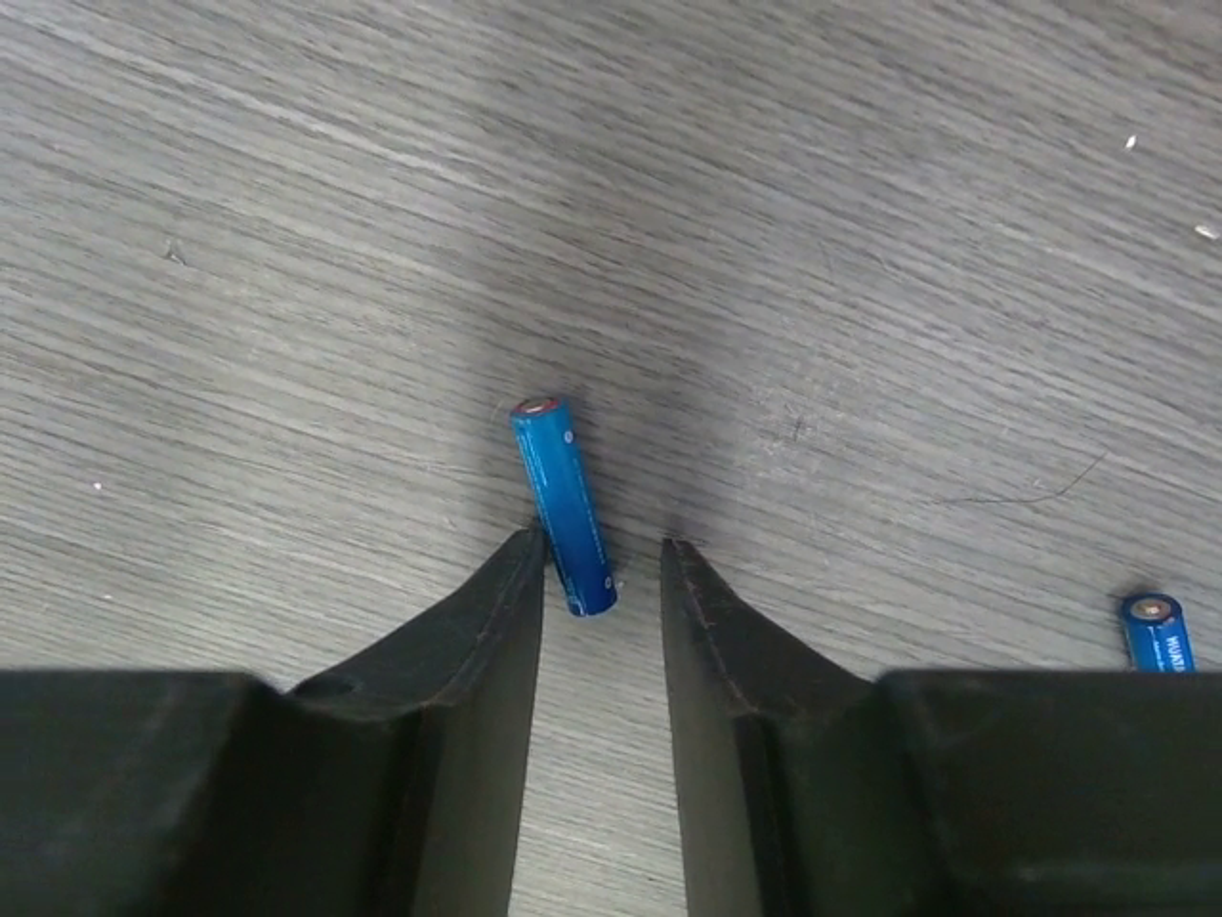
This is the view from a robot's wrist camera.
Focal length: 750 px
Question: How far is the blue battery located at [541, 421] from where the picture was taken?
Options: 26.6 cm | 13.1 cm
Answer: 13.1 cm

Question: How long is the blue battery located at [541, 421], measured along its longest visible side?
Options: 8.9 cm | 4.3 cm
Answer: 4.3 cm

